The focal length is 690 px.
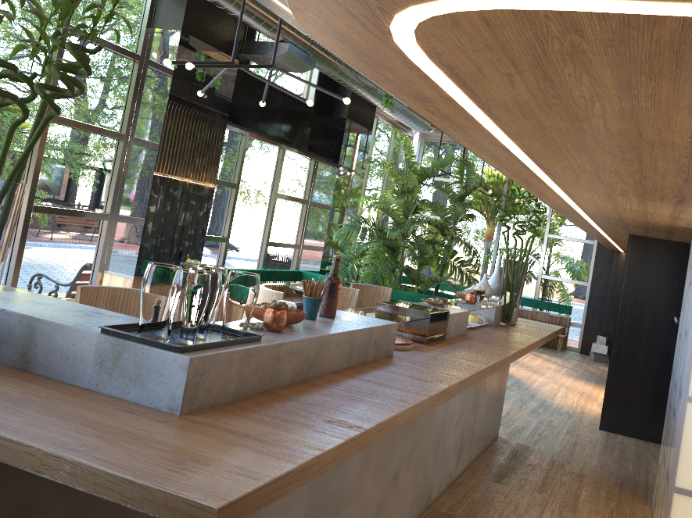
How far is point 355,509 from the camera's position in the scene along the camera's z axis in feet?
10.5

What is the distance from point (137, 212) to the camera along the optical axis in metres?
7.14

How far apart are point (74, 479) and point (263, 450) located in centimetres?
41

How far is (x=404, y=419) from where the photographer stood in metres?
2.29

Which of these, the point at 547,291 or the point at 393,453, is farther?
the point at 547,291

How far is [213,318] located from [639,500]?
408 cm

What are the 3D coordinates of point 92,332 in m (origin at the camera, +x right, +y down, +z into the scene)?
(-0.69, 0.20, 2.01)

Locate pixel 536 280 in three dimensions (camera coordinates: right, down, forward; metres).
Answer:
(3.77, 0.43, 13.52)

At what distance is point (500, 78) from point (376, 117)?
11.2 m

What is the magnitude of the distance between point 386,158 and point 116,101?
7.13 m

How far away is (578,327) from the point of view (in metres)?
13.2

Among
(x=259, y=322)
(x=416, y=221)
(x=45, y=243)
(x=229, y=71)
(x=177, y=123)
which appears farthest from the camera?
(x=416, y=221)

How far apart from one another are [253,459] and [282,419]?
0.34 meters

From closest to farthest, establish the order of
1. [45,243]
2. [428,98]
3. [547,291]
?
[428,98]
[45,243]
[547,291]

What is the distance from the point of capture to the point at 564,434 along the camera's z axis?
664cm

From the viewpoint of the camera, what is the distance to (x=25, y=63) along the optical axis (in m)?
6.07

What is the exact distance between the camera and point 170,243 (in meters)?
7.51

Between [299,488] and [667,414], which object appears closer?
[299,488]

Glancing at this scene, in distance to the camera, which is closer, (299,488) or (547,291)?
(299,488)

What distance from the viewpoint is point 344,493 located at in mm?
3033

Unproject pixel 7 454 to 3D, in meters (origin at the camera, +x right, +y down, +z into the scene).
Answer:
(-0.70, 0.40, 1.57)

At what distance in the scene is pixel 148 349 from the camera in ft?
6.33

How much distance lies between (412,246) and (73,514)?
8978 millimetres
